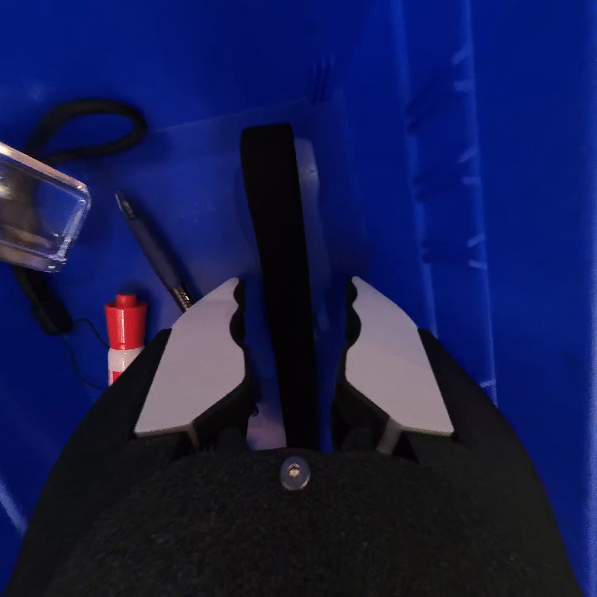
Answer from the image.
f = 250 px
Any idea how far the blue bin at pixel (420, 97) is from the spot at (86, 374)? about 21.1 centimeters
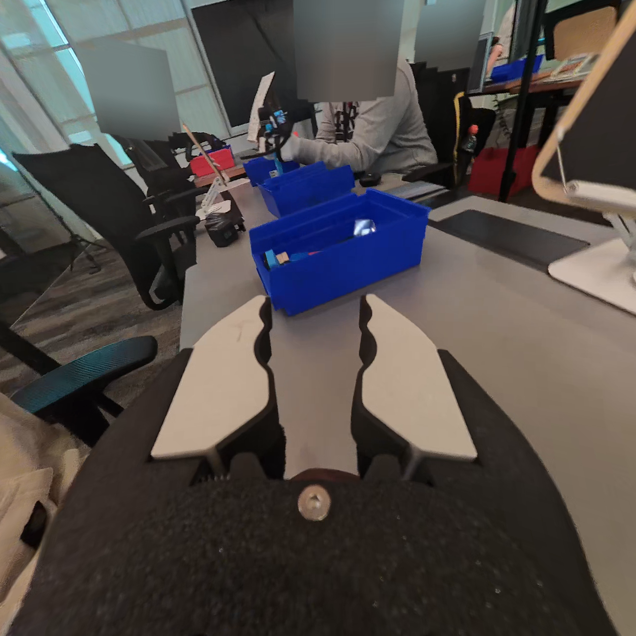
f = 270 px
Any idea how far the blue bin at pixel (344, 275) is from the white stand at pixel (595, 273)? about 35.7 centimeters
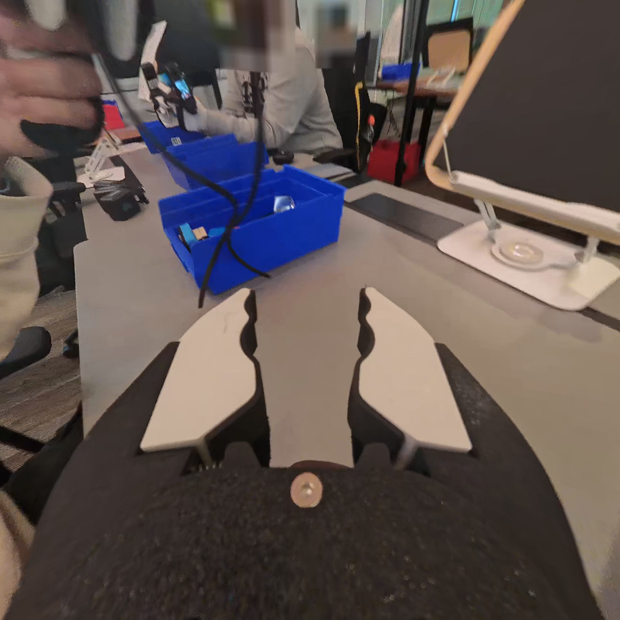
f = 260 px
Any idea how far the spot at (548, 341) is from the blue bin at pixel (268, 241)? about 40.8 centimeters
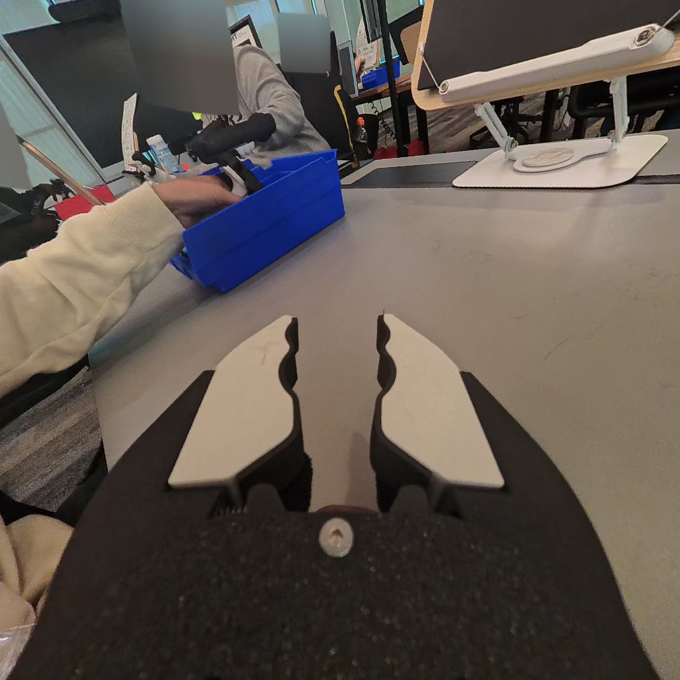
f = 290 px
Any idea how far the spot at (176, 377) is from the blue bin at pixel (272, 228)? about 25.7 centimeters
